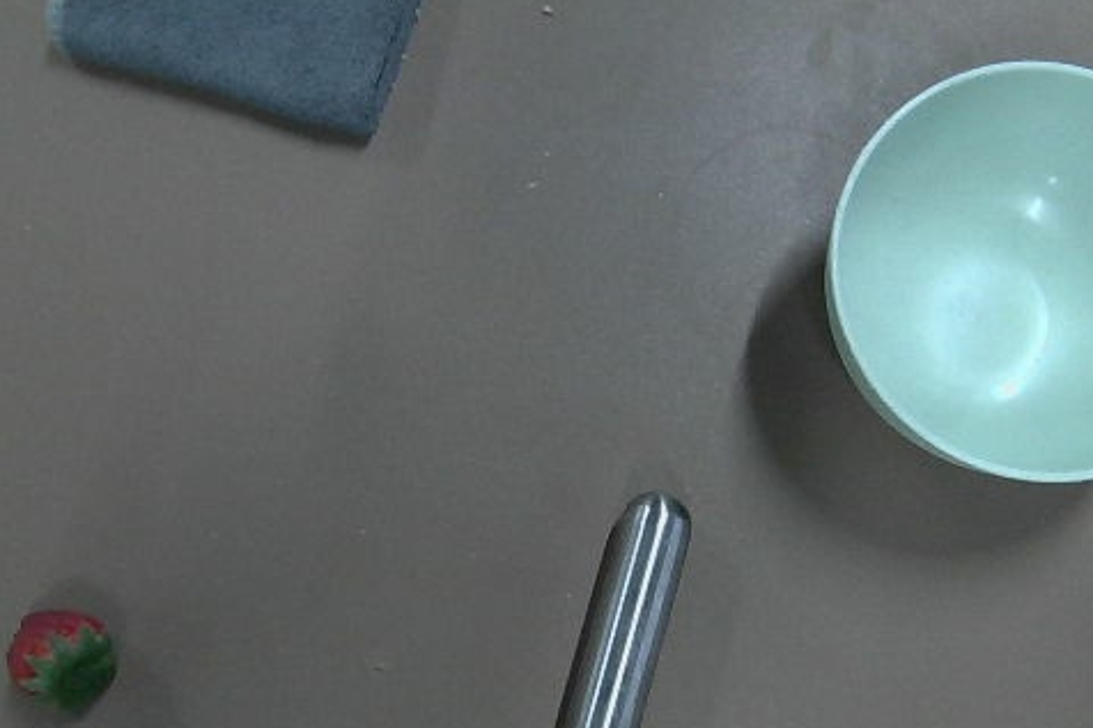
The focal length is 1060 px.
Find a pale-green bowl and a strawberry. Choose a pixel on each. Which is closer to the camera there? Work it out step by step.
Pale-green bowl: at (1041, 274), depth ≈ 37.3 cm
Strawberry: at (60, 653), depth ≈ 33.8 cm
Compare the depths: 33.8 < 37.3
Answer: strawberry
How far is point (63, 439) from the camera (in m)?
0.372
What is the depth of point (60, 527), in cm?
36.9
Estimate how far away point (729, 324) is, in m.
0.381
